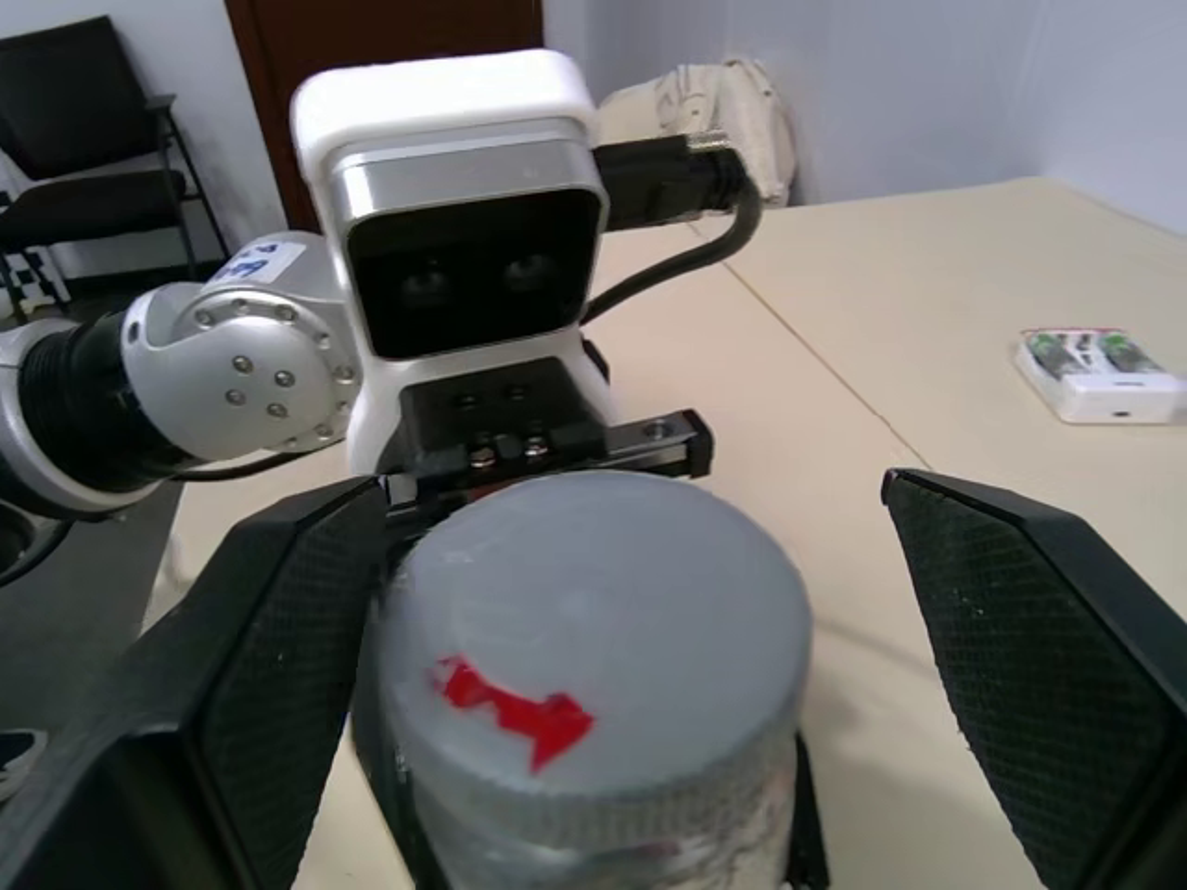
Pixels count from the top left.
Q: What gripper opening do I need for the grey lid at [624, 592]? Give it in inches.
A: 1.8 in
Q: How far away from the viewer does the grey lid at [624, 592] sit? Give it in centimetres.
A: 7.9 cm
